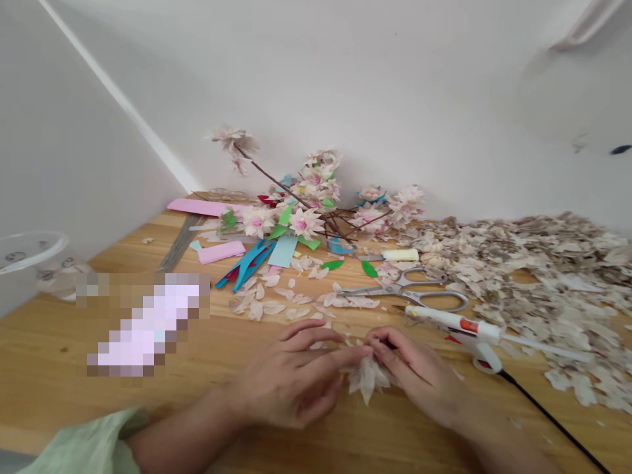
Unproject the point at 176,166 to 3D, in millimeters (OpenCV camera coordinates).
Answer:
(-364, -246, 531)

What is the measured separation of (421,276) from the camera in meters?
0.413

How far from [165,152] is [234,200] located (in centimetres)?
23.1

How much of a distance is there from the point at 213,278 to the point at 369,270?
11.09 inches

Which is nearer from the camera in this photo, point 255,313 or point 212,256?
point 255,313

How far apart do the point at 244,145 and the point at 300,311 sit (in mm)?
405

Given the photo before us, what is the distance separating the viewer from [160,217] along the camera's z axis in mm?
469

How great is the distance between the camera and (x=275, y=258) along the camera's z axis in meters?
0.401

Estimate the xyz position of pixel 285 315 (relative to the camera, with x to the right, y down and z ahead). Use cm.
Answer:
(-4.5, 15.5, 31.1)

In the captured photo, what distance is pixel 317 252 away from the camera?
0.430 meters

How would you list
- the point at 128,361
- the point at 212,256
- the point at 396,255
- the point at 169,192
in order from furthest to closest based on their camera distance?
the point at 169,192, the point at 396,255, the point at 212,256, the point at 128,361

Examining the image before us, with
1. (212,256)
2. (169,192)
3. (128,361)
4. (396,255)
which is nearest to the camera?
(128,361)

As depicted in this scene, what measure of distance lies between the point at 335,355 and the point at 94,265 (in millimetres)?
434

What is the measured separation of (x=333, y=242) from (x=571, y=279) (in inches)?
19.05

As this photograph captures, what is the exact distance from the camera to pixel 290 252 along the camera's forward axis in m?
0.420

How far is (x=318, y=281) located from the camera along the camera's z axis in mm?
372

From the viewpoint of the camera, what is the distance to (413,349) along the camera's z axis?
20.7 cm

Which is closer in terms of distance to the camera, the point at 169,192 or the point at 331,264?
the point at 331,264

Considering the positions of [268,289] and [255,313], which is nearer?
[255,313]

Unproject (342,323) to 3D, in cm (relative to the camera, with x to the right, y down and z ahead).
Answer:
(3.9, 17.3, 31.6)

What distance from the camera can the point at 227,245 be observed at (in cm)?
41.2

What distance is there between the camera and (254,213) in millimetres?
396

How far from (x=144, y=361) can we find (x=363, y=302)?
32.0 cm
